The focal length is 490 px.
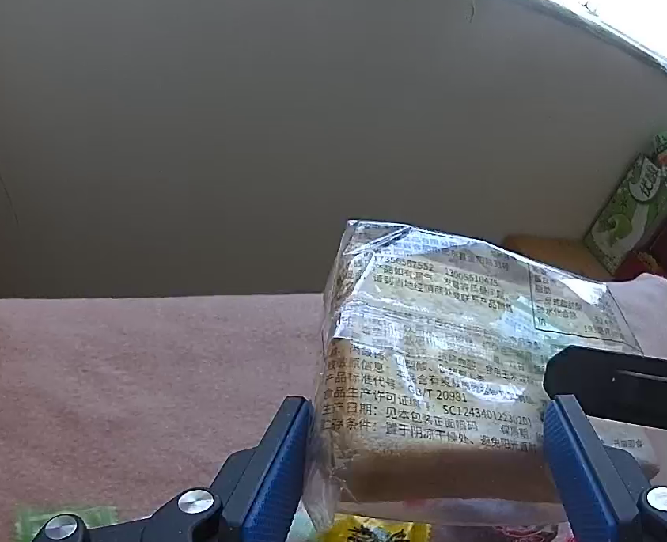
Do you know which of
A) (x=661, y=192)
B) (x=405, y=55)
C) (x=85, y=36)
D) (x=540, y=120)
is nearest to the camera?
(x=85, y=36)

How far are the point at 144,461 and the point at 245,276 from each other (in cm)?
57.8

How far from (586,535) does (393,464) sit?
0.144 feet

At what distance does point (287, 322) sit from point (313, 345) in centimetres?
2.1

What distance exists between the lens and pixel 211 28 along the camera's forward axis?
50.6 centimetres

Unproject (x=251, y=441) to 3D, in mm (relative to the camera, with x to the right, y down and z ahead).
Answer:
(-41, 78, 217)

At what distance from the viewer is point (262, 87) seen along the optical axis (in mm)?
573

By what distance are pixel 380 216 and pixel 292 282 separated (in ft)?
0.59

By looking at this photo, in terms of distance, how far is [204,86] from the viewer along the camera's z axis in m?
0.55

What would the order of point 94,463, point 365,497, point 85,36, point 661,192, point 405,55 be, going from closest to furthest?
point 365,497 → point 94,463 → point 85,36 → point 405,55 → point 661,192

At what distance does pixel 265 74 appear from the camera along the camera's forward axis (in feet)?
1.85

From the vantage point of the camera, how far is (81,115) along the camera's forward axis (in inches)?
20.61

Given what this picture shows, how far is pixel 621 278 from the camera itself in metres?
0.89

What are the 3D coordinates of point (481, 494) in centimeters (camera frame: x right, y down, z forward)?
(3.5, 5.6, 10.8)

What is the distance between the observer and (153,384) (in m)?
0.22

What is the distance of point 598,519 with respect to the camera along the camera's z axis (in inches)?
2.65

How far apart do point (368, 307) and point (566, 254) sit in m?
0.92

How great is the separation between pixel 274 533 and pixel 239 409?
150 millimetres

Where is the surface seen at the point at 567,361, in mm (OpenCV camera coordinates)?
(63, 25, 119)

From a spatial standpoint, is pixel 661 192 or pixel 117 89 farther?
pixel 661 192

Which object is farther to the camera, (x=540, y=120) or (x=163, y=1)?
(x=540, y=120)

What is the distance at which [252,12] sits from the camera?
19.94 inches

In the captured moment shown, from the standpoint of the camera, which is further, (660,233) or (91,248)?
(660,233)
